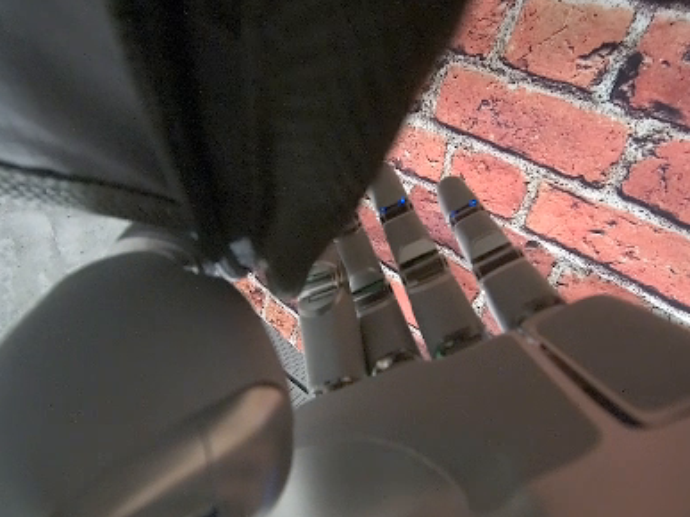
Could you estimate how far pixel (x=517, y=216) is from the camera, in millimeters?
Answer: Close to 433 mm.
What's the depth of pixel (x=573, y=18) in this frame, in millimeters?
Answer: Roughly 337 mm.
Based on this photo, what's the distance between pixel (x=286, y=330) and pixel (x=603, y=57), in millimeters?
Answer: About 639 mm apart.
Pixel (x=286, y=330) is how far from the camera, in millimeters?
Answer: Looks like 796 mm.
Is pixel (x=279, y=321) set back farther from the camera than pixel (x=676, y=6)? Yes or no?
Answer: Yes
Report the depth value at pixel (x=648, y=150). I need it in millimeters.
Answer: It's about 338 mm away.
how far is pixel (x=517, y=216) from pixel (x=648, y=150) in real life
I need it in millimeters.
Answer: Approximately 125 mm.
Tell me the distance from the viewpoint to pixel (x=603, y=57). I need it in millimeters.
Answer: I'd say 332 mm.
